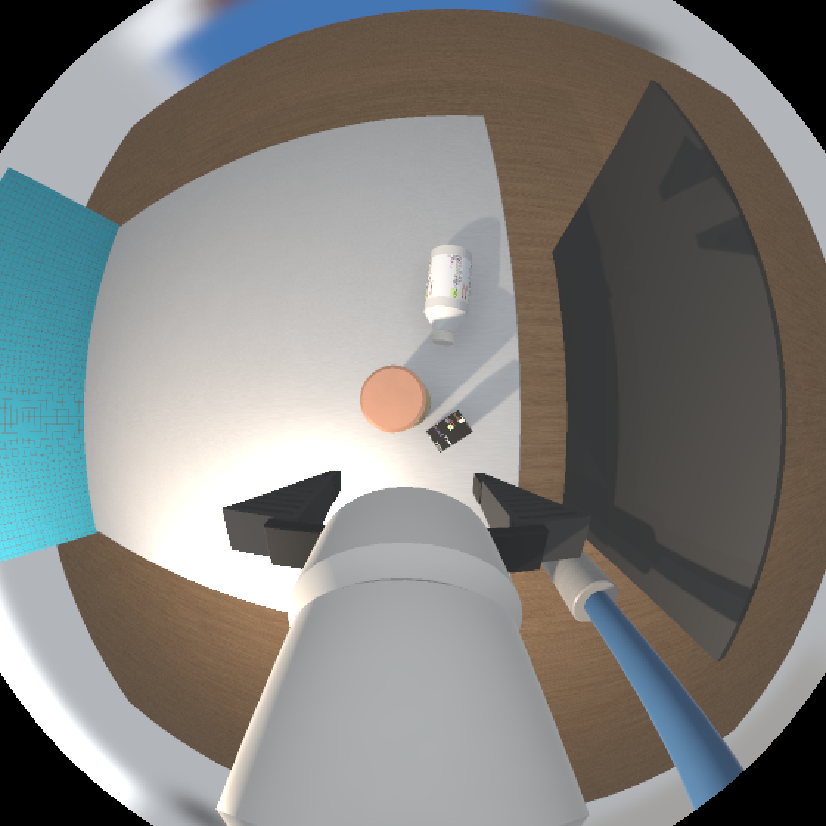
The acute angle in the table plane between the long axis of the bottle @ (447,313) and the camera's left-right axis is 83°.
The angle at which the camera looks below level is 84°.
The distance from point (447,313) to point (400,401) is 5.5 inches.
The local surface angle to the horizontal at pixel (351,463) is 0°.
